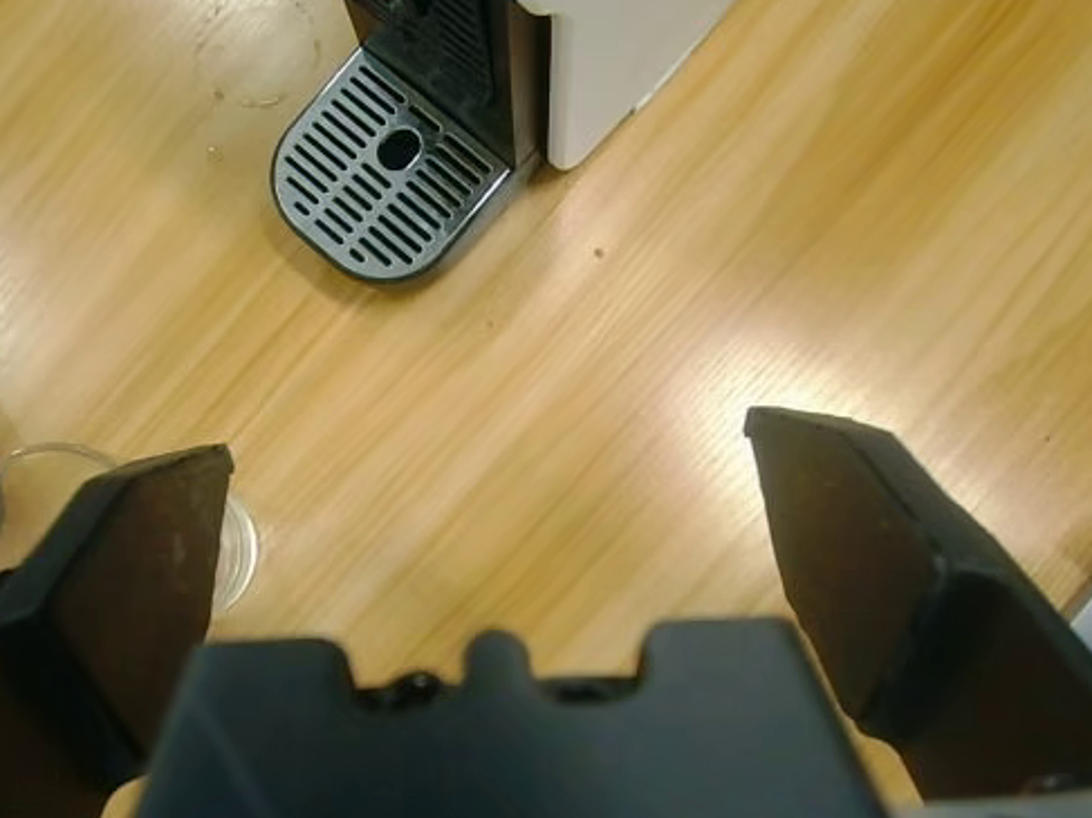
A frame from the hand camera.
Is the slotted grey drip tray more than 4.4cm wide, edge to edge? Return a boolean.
True
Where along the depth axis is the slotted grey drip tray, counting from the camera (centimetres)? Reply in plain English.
The camera is 27.1cm from the slotted grey drip tray.
